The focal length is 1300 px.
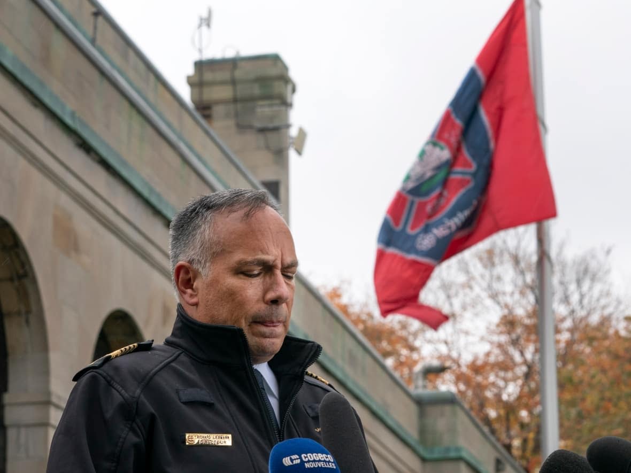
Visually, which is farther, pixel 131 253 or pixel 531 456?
pixel 531 456

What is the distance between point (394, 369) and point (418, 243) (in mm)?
27160

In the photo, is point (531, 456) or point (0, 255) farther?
point (531, 456)

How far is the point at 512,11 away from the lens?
48.2 feet

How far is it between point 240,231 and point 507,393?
34486mm

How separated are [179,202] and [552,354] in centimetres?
423

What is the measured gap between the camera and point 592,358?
1404 inches

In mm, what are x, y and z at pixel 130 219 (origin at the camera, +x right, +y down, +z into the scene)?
(-1676, -150, 11805)

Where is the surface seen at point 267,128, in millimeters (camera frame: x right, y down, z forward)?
(-762, -1701, 20547)

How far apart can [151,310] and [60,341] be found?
79.3 inches

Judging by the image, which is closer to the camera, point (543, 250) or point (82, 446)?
point (82, 446)

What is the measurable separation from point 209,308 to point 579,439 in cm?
3170

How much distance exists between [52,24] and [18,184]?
56.6 inches

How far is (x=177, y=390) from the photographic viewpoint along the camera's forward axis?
120 inches

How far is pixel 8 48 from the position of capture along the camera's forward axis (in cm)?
957

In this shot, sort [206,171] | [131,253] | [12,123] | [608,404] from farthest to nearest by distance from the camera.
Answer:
[608,404] > [206,171] > [131,253] > [12,123]

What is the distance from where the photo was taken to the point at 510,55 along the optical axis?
1439 cm

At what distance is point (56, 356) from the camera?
10.2 meters

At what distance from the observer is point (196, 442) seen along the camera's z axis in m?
2.96

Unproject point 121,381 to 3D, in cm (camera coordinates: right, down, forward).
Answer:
(-45, 33, 301)

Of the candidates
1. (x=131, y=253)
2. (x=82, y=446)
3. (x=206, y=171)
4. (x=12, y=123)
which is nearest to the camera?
(x=82, y=446)

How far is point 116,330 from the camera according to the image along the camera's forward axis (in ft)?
39.5

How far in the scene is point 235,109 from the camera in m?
21.0
